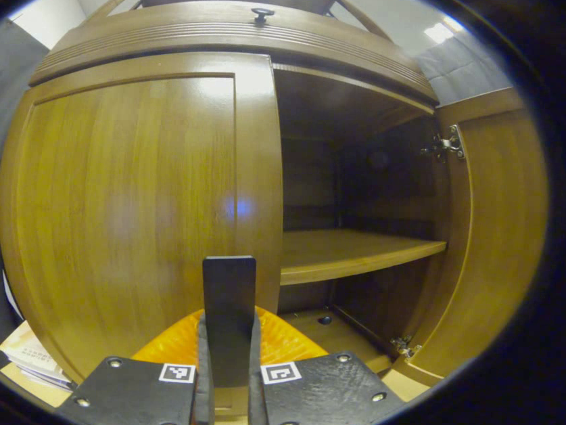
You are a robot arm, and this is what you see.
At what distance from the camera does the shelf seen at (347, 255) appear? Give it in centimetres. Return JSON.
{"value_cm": 25.2}

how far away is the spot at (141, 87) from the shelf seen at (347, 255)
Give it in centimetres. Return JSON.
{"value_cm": 30.3}

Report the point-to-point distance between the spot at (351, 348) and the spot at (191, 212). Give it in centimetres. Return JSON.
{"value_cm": 52.2}

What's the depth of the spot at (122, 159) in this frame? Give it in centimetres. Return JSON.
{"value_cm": 13.8}

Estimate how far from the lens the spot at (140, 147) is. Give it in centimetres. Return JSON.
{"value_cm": 14.3}

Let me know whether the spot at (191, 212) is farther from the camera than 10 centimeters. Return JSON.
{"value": true}

